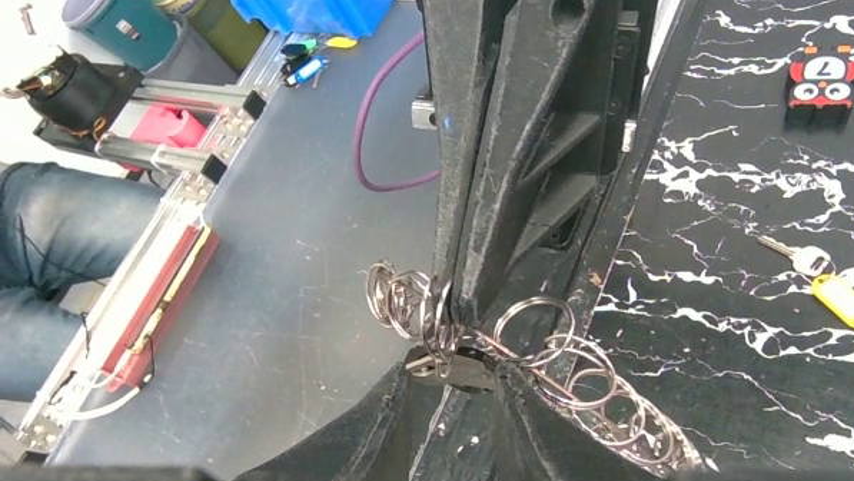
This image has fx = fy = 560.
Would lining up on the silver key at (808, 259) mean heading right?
Yep
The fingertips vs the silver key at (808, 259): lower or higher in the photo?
In the photo, the fingertips appear lower than the silver key at (808, 259).
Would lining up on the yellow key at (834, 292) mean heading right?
Yep
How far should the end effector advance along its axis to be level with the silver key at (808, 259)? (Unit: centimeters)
The silver key at (808, 259): 23 centimeters.
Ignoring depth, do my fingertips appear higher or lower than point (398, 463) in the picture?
In the picture, the fingertips appear higher than point (398, 463).
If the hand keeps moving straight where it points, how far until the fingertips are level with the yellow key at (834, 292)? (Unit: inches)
It's 8 inches.
